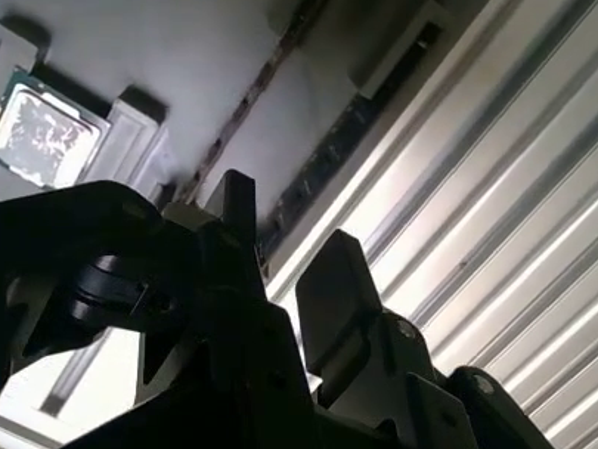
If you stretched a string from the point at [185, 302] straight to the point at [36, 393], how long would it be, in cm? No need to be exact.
21
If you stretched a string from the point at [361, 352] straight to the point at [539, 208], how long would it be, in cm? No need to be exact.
16
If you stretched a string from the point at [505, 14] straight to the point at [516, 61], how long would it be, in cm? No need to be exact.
2
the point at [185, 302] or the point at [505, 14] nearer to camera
point at [185, 302]
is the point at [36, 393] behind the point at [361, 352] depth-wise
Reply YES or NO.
YES
